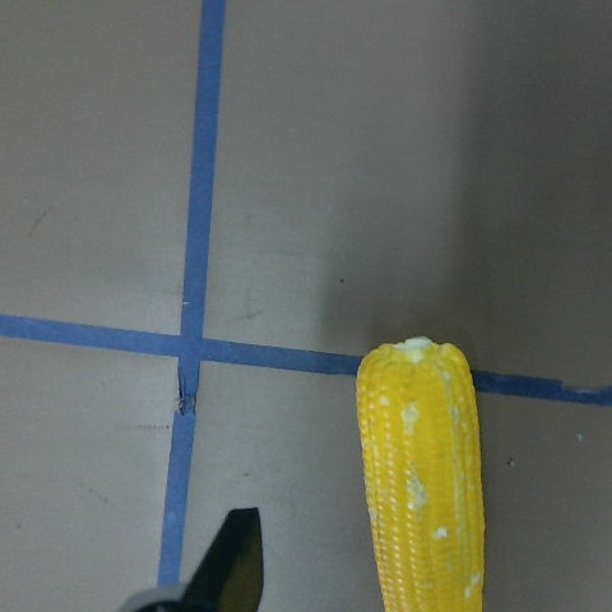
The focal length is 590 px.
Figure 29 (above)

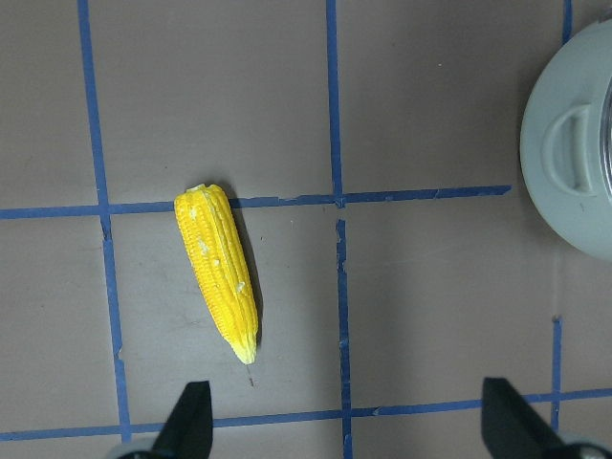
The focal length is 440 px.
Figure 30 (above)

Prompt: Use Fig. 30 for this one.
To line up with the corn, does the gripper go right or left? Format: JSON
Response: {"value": "left"}

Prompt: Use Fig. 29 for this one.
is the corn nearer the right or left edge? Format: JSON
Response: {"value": "right"}

